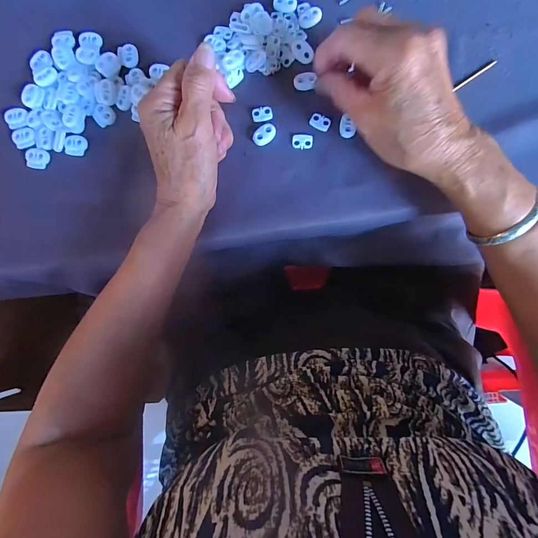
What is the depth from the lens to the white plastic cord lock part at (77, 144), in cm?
30.6
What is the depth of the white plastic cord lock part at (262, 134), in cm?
29.4
